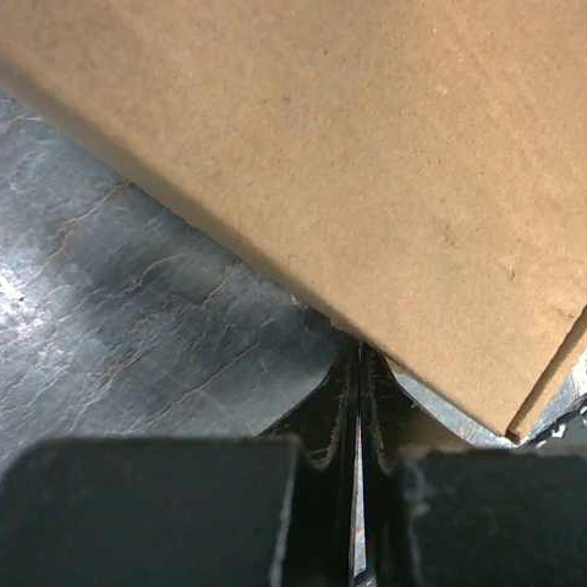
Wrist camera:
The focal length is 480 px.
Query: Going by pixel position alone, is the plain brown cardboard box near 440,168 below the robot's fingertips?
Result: no
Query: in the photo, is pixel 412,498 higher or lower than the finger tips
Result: lower
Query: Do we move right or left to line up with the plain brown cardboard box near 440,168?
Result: right
